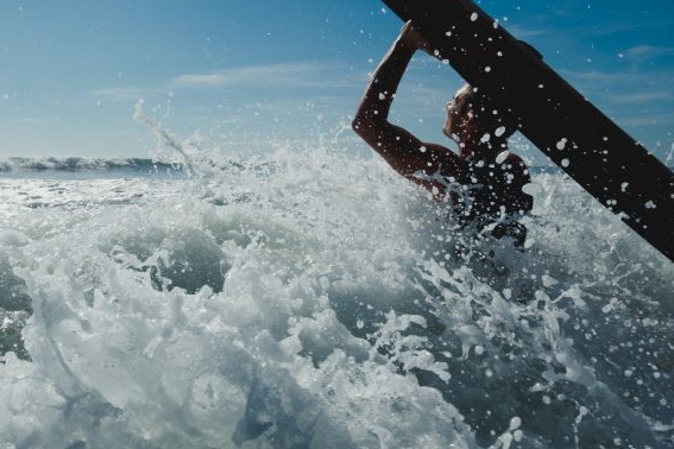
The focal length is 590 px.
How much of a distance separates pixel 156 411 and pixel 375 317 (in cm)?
175

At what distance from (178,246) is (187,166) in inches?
30.4

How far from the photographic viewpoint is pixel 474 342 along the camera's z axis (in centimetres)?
335

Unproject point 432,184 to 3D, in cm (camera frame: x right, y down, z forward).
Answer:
(69, -31, 440)

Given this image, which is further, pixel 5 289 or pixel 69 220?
pixel 69 220

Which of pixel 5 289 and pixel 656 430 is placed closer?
pixel 656 430

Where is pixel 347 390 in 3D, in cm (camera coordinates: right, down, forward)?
(4, 66, 251)

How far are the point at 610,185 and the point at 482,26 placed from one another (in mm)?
1111

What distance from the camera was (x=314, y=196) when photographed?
5.62 metres

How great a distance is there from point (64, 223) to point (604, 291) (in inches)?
197

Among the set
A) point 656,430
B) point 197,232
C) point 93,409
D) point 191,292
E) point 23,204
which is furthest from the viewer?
point 23,204

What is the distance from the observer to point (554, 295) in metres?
4.16

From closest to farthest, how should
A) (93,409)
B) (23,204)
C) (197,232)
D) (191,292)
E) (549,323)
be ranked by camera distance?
(93,409), (549,323), (191,292), (197,232), (23,204)

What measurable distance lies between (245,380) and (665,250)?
2453 mm

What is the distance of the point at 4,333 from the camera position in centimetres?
349

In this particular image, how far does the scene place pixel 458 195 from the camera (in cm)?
435

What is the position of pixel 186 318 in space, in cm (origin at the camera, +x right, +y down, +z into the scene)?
(-61, 37, 241)

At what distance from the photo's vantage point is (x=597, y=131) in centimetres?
326

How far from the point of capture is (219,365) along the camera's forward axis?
91.0 inches

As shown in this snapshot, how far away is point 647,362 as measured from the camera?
12.0 feet

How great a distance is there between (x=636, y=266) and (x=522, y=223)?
143 centimetres

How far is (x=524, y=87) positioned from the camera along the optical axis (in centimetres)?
326

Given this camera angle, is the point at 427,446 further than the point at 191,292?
No
